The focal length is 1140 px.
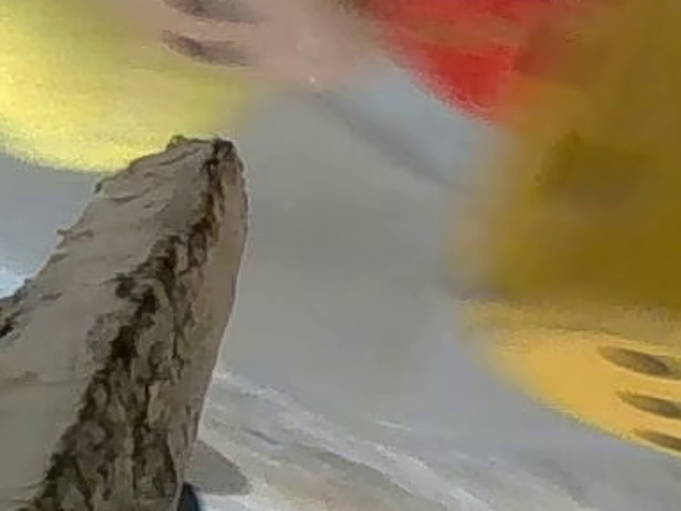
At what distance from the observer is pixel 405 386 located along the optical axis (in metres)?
0.598

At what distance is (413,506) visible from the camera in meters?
0.913

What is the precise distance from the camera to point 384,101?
1.096 ft

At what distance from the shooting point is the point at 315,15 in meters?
0.192

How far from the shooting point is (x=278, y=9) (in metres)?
0.195

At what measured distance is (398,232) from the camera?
0.419 m

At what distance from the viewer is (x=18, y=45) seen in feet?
0.805

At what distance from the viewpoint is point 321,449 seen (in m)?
0.850
